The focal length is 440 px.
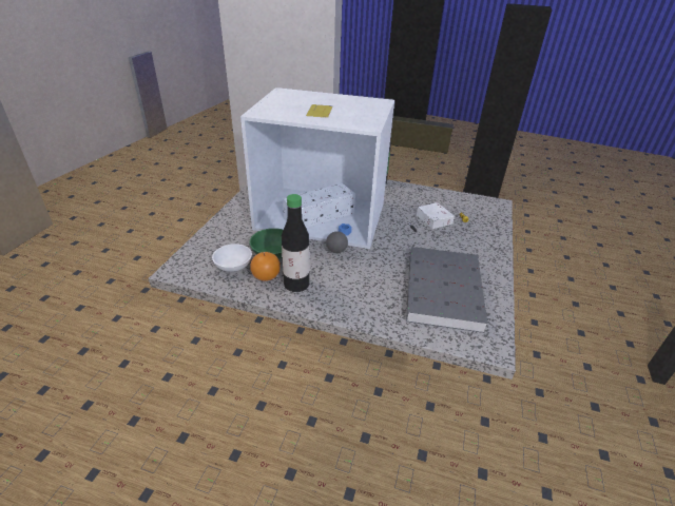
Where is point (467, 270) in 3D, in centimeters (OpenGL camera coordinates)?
(31.1, -4.2, -104.1)

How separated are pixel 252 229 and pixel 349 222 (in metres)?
0.27

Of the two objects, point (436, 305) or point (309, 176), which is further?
point (309, 176)

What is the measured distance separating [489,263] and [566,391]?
99.6 centimetres

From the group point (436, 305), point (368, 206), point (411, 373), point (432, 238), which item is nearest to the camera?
point (436, 305)

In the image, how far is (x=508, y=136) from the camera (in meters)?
2.67

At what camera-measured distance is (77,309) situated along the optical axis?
204.4cm

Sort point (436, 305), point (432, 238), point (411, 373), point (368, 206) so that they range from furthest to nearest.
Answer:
1. point (411, 373)
2. point (368, 206)
3. point (432, 238)
4. point (436, 305)

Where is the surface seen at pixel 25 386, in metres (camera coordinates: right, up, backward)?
(-1.215, -0.520, -1.700)

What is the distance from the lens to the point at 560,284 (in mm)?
2308

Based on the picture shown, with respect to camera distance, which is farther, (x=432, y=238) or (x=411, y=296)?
(x=432, y=238)

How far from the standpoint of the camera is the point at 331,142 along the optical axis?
125.6cm

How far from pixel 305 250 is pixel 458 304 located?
1.153 feet

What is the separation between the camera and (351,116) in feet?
3.40

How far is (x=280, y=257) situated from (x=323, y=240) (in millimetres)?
149

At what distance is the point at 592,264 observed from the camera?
2459 mm

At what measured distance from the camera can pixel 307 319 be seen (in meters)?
0.94

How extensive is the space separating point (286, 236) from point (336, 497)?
960mm

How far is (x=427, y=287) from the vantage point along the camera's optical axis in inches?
38.85

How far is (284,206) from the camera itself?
3.942 ft

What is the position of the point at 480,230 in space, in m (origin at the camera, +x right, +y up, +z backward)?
(0.405, 0.064, -1.237)

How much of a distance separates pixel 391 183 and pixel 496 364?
2.476 ft
